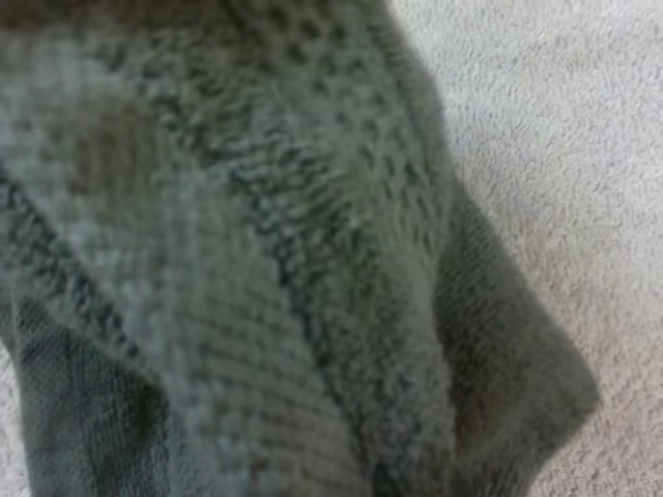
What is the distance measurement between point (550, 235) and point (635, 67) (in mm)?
63

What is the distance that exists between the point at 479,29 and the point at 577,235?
7.8cm

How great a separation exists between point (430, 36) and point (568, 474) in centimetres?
16.3

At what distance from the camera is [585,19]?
0.698ft

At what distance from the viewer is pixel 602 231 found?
222 millimetres

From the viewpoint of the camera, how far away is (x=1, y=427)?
21.7cm

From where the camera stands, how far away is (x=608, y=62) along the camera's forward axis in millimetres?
215

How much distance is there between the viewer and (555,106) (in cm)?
21.6

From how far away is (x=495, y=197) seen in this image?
220 millimetres

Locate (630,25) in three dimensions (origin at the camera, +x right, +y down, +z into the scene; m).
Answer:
(0.096, -0.079, 0.213)

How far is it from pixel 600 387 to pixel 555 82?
0.109 m

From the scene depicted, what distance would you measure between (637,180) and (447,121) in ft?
0.228

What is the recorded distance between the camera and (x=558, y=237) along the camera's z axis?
0.222 meters

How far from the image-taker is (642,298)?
0.740 ft

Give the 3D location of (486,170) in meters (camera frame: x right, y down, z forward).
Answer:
(0.049, -0.031, 0.218)

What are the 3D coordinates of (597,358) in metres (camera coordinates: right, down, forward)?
(0.091, 0.036, 0.228)

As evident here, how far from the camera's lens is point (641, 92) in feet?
0.711
